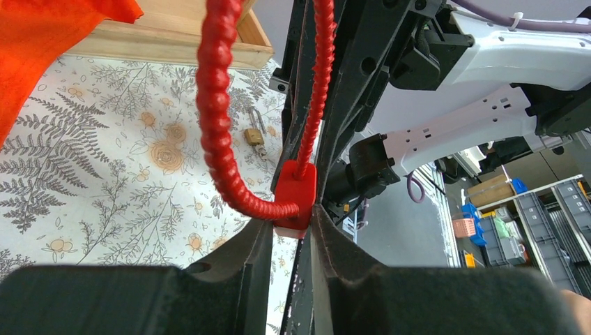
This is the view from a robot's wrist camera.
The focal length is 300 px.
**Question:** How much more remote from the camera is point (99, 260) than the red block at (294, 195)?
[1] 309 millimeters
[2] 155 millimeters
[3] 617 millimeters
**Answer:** 2

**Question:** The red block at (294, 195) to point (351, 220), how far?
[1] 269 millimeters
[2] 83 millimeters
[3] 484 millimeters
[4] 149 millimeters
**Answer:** 3

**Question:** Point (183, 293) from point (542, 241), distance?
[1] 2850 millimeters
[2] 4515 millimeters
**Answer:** 2

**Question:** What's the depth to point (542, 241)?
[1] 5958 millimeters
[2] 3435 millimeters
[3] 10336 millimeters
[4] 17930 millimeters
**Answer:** 2

